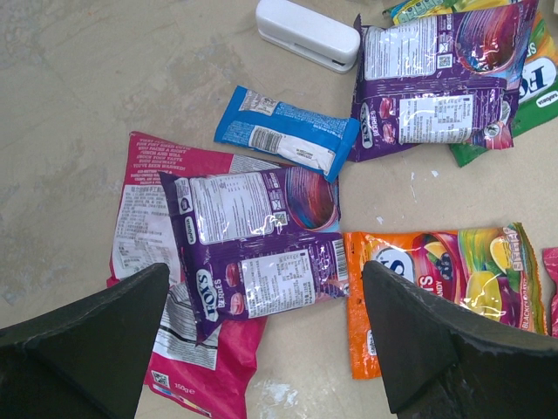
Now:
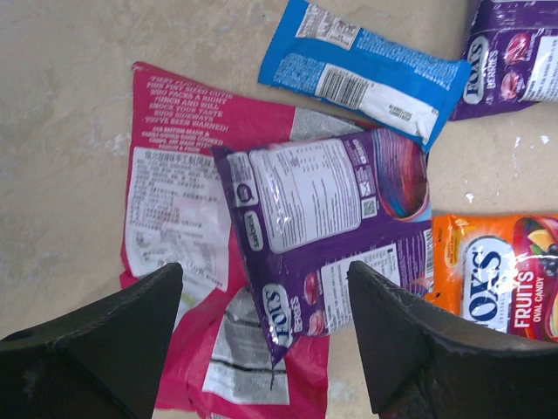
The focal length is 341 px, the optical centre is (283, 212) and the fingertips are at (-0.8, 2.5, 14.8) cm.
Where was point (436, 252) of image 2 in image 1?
[351, 261]
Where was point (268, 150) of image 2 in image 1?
[205, 178]
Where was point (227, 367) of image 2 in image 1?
[164, 330]
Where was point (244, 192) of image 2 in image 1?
[184, 204]
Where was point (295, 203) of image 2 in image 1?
[220, 211]
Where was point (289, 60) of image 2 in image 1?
[232, 125]
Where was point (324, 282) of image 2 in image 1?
[245, 272]
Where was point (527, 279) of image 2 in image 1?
[428, 283]
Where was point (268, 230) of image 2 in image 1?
[198, 229]
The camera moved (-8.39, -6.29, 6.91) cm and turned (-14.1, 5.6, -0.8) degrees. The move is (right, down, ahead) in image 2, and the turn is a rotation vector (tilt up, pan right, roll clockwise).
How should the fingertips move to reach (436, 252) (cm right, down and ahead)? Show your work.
Match in image 1: (351, 261)
Lens distortion: small
With the camera's turn undone = (351, 261) rotated by (14.1, -5.6, 0.8) degrees = (316, 177)
Shift in x = 316 - 436 = -120 px
Pixels from centre = 316 - 283 = 33 px
Depth = (focal length · move right - pixels from centre · move ahead) / shift = (341 · (-8.39) - 33 · 6.91) / (-120) = (-2860.99 - 228.03) / (-120) = -3089.02 / (-120) = 25.7 cm
Right of the camera = (x - centre x) · depth / focal length = (436 - 283) · 25.7 / 341 = 11.5 cm
Down from the camera = (y - centre y) · depth / focal length = (252 - 212) · 25.7 / 341 = 3.0 cm
Offset = (right, down, depth) - fingertips = (11.5, 3.0, 25.7) - (-0.8, 2.5, 14.8) = (12.3, 0.5, 10.9) cm
Between the fingers? no
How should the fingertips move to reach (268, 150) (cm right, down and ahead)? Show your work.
Match in image 1: (205, 178)
Lens distortion: small
With the camera's turn undone = (205, 178) rotated by (14.1, -5.6, 0.8) degrees = (164, 85)
Shift in x = 164 - 268 = -104 px
Pixels from centre = 164 - 283 = -119 px
Depth = (focal length · move right - pixels from centre · move ahead) / shift = (341 · (-8.39) - (-119) · 6.91) / (-104) = (-2860.99 - (-822.29)) / (-104) = -2038.7 / (-104) = 19.6 cm
Right of the camera = (x - centre x) · depth / focal length = (268 - 283) · 19.6 / 341 = -0.9 cm
Down from the camera = (y - centre y) · depth / focal length = (150 - 212) · 19.6 / 341 = -3.6 cm
Offset = (right, down, depth) - fingertips = (-0.9, -3.6, 19.6) - (-0.8, 2.5, 14.8) = (-0.1, -6.1, 4.8) cm
Between the fingers? no
